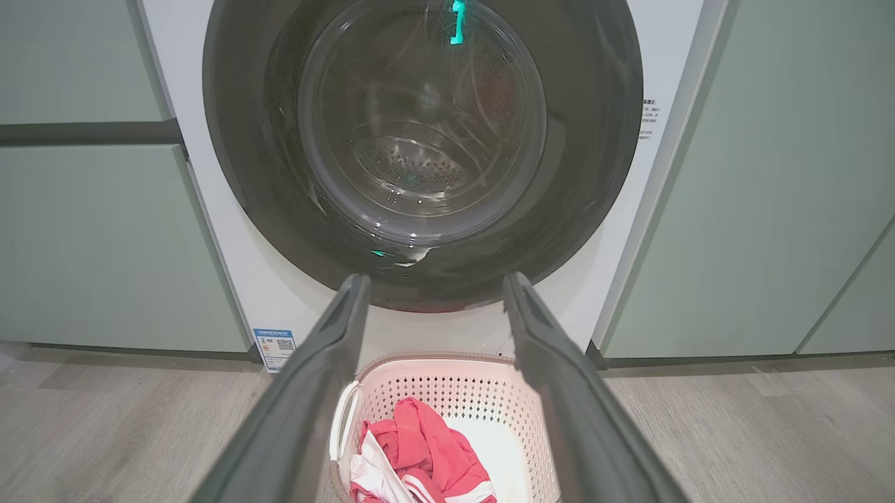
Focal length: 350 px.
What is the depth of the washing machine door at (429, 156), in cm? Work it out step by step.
Actual size ≈ 47.9 cm
Endpoints: (217, 156), (633, 156)
Size in the image = 633 − 217 = 416 px
Depth = focal length × actual size ÷ size in the image = 350 × 47.9 ÷ 416 = 40.3 cm
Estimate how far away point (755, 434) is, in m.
0.600
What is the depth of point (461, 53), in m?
0.389
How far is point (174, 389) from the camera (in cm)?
66.5
